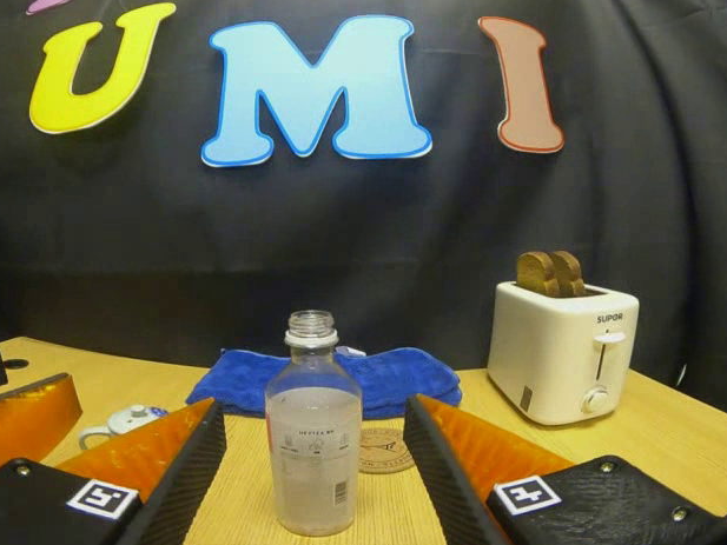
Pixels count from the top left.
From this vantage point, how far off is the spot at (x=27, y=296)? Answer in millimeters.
488 millimeters
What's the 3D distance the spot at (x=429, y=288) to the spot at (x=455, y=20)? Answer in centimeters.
53.8 centimeters
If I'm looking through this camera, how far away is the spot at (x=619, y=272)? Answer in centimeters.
57.2 centimeters
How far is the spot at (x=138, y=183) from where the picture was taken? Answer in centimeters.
48.6 centimeters
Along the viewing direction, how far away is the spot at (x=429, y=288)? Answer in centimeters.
54.6 centimeters
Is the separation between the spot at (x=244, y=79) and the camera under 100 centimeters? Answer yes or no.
yes
